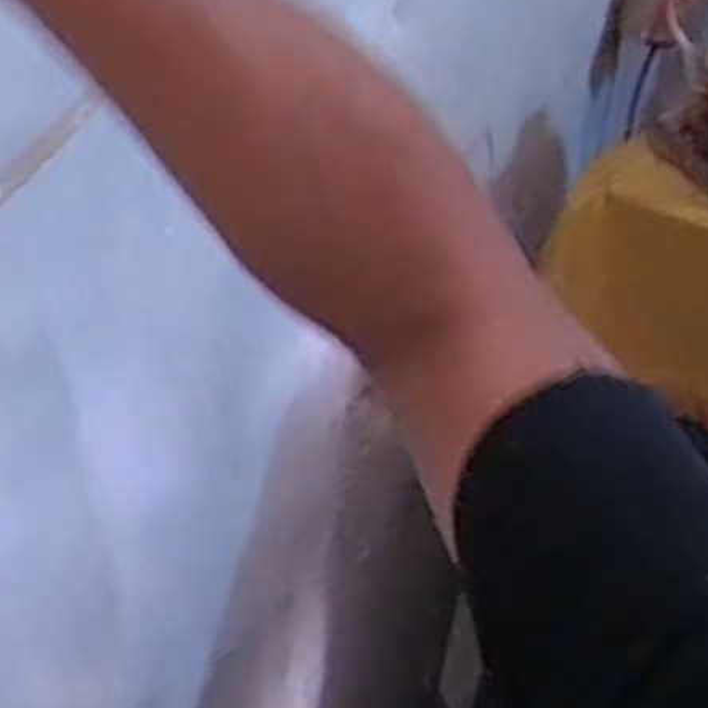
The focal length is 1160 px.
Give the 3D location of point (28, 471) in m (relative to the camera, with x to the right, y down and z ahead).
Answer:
(-0.195, 0.070, 0.672)

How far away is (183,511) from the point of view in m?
0.810

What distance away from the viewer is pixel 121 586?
2.602 feet

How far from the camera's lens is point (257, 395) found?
82.8cm

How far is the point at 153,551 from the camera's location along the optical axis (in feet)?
2.637

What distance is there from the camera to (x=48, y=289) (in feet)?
2.027

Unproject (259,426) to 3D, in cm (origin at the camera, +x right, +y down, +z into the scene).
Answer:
(-7.1, 5.4, 85.3)

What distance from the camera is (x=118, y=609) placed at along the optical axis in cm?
80.1

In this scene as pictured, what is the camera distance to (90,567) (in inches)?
29.88

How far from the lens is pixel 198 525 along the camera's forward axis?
82.7 centimetres

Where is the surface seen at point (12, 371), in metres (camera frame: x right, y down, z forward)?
(-0.191, 0.010, 0.627)

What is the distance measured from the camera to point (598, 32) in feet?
3.328
